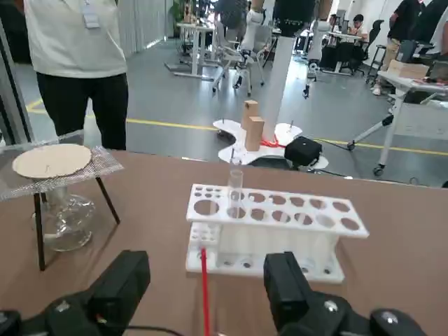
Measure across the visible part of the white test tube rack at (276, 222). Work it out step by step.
True span: about 21.2 cm
Edge pixels: (191, 227), (338, 239)
Span in the image = sqrt((338 - 191)^2 + (239 - 227)^2) = 147 px
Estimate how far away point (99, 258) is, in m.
0.37
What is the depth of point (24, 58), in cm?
402.0
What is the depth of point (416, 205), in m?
0.57
